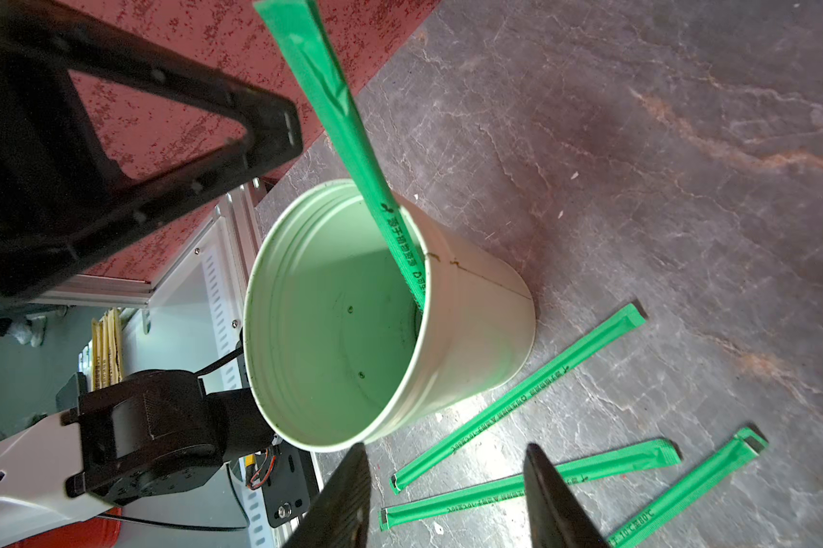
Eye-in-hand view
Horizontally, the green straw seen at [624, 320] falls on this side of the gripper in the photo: right
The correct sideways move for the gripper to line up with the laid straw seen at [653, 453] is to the right.
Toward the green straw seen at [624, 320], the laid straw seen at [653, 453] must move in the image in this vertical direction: up.
